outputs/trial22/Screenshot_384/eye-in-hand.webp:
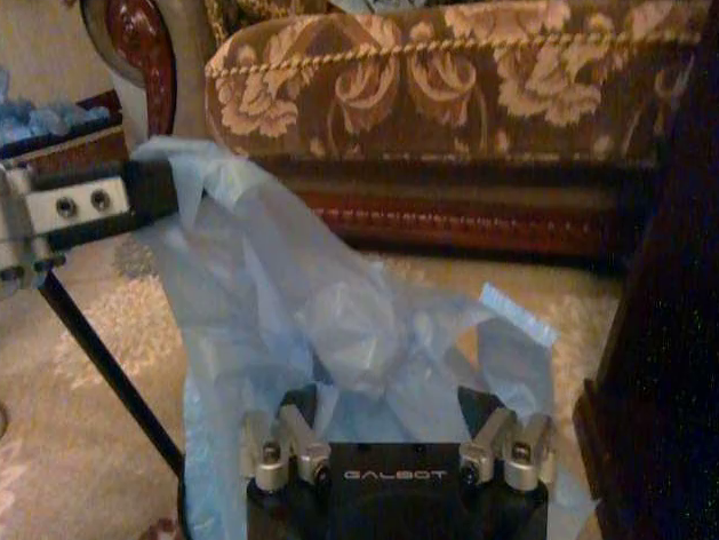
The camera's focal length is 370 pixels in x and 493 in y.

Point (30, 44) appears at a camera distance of 181.0 cm.
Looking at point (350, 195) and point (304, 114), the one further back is point (350, 195).
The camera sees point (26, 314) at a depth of 94.3 cm.
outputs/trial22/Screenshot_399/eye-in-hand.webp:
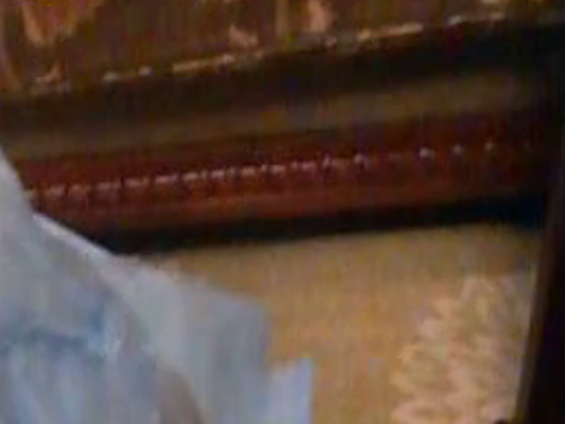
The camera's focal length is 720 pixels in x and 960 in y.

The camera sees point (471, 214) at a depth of 109.0 cm.
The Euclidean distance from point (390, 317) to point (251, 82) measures 28.5 cm.
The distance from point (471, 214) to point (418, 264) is 11.6 cm.
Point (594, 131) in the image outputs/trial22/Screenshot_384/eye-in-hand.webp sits 70.5 cm from the camera.
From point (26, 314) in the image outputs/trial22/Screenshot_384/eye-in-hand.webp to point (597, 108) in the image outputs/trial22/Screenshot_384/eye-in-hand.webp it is 135.5 cm.
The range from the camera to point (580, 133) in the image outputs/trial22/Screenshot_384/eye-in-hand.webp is 71.0 cm.
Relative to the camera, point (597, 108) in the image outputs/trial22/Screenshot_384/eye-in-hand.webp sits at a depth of 69.7 cm.
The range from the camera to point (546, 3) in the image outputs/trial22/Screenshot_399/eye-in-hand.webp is 84.8 cm.
